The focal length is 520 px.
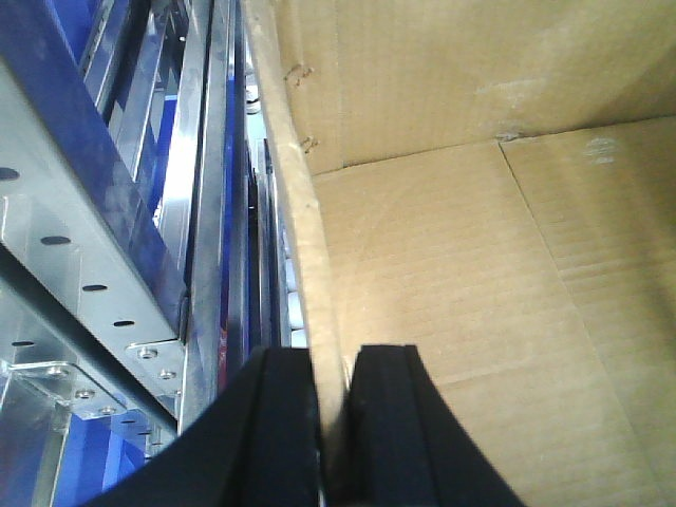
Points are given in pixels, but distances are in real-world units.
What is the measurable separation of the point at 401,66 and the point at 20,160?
0.184m

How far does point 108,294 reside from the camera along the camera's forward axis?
11.42 inches

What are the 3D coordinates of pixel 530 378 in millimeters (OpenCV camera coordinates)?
(108, 77, 276)

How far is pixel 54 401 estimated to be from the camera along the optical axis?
14.84 inches

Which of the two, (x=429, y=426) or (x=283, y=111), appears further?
(x=283, y=111)

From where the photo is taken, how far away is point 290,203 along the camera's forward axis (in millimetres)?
110

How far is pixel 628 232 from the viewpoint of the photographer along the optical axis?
32.2cm

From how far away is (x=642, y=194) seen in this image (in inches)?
13.17

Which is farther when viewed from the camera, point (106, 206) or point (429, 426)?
point (106, 206)

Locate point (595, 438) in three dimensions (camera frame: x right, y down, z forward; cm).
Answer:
(13.6, 10.4, 26.5)

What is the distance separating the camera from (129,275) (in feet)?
0.911

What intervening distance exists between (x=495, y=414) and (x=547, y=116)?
19.0 cm

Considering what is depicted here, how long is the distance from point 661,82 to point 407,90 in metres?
0.170

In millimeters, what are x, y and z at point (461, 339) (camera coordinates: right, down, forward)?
(75, 60, 290)

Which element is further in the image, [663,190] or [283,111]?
[663,190]

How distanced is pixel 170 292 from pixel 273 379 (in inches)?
10.09

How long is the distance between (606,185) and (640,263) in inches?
2.21

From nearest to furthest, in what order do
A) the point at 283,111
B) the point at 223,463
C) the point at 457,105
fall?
1. the point at 223,463
2. the point at 283,111
3. the point at 457,105

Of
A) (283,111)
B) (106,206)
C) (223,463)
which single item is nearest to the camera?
(223,463)

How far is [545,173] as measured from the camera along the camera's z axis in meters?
0.341

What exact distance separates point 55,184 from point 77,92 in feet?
0.122

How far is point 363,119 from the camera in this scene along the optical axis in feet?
1.009

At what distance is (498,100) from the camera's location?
317mm
